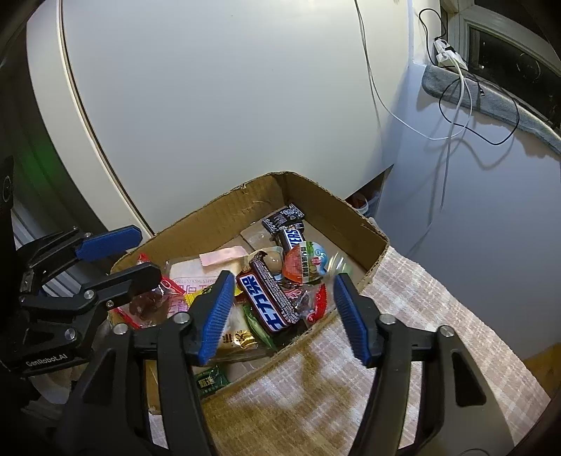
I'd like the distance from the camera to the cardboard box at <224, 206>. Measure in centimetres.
25.1 centimetres

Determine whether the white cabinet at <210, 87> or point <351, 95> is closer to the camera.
The white cabinet at <210, 87>

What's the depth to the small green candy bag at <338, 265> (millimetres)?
228 millimetres

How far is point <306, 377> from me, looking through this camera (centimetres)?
15.7 centimetres

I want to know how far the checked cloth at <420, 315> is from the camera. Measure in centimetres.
17.6 centimetres

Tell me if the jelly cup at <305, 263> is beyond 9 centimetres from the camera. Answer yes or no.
Yes

